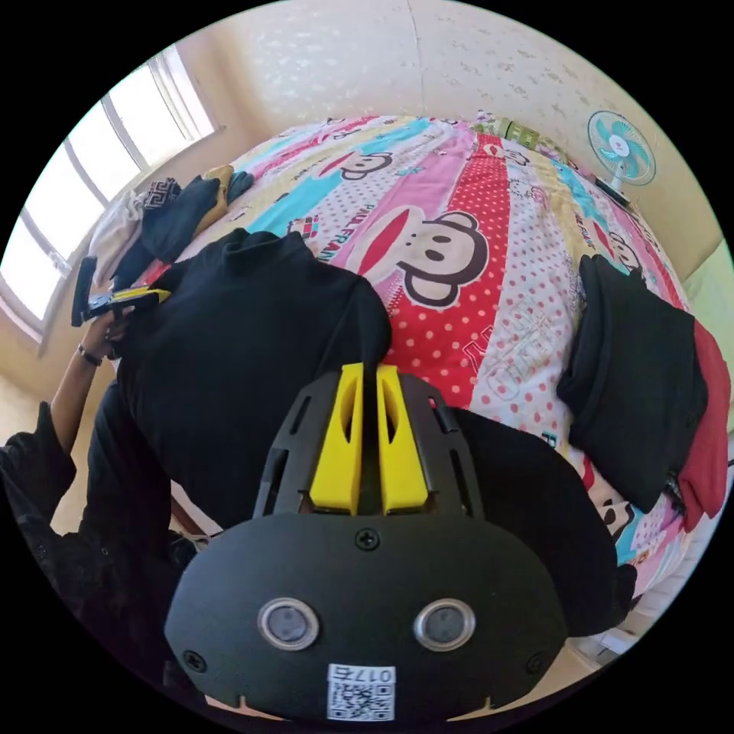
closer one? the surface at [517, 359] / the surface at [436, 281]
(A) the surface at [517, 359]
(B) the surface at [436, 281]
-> A
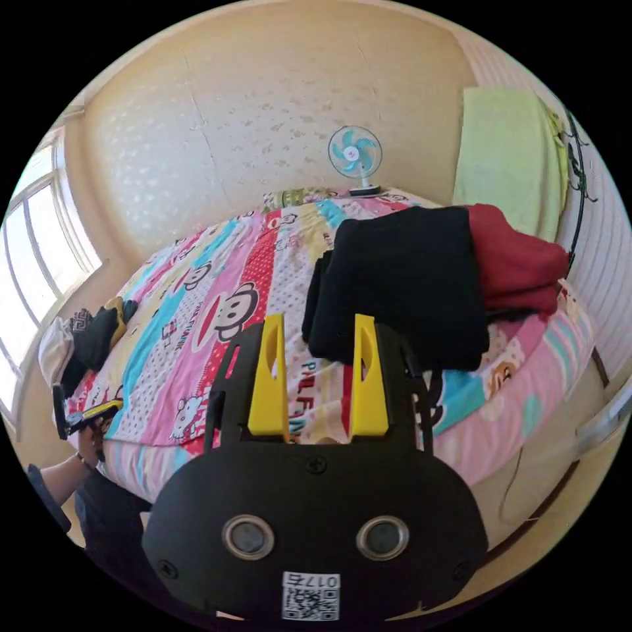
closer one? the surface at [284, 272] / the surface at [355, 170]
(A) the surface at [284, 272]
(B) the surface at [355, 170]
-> A
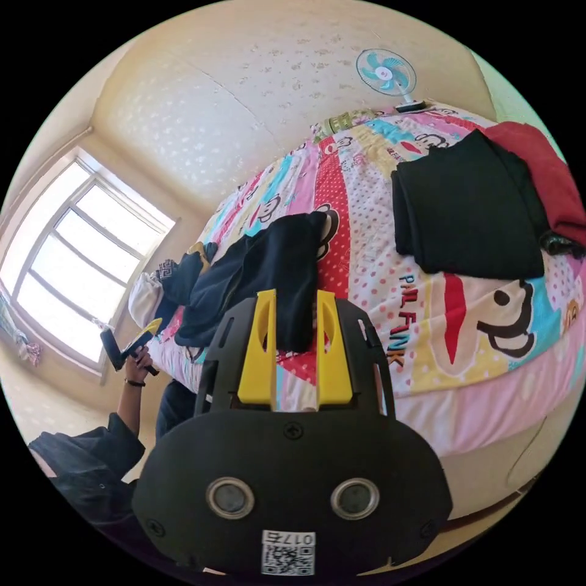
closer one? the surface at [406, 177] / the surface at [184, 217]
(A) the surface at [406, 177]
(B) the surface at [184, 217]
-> A
